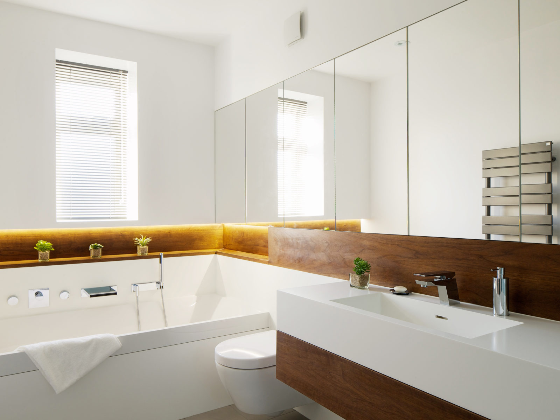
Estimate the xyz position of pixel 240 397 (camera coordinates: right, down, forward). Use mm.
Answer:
(-204, 961, 2039)

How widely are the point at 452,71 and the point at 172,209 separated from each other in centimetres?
249

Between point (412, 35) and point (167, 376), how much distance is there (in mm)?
2204

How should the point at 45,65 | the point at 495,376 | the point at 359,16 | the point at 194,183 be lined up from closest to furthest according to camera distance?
1. the point at 495,376
2. the point at 359,16
3. the point at 45,65
4. the point at 194,183

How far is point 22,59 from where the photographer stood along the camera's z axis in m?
2.83

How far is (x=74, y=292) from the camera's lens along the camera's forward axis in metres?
2.90

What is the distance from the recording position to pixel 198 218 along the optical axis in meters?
3.53

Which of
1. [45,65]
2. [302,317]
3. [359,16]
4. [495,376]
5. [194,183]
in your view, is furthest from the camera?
[194,183]

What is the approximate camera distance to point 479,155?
148cm

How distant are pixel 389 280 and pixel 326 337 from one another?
50 centimetres

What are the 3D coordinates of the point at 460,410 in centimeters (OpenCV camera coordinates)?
(47, 52, 104)

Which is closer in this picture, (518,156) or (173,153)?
(518,156)

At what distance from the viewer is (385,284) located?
186 centimetres

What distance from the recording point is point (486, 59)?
56.9 inches

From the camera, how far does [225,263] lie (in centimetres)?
329

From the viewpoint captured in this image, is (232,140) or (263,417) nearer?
(263,417)

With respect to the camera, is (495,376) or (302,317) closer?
(495,376)

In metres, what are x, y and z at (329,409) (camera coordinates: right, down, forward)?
(0.18, 0.73, 1.45)

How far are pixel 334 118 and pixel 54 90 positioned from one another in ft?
6.97

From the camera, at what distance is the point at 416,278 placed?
1674 mm

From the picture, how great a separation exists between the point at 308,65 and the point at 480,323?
1.74m

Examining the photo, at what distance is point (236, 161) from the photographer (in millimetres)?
3252

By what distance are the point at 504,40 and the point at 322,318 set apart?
1.19 m
